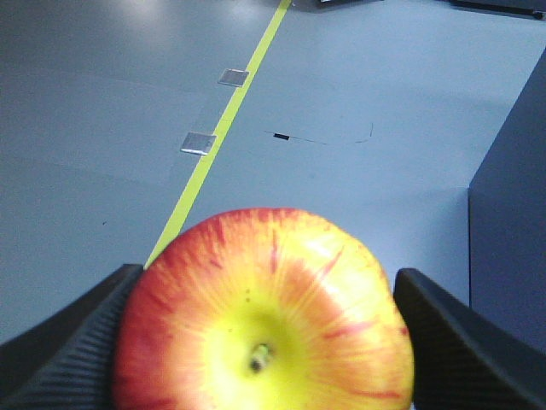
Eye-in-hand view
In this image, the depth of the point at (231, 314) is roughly 9.9 cm.
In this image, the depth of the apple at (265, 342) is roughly 10.0 cm.
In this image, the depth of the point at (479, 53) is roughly 203.4 cm.
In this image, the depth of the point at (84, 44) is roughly 217.7 cm.
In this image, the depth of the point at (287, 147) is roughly 168.6 cm.
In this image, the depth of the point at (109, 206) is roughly 152.6 cm.
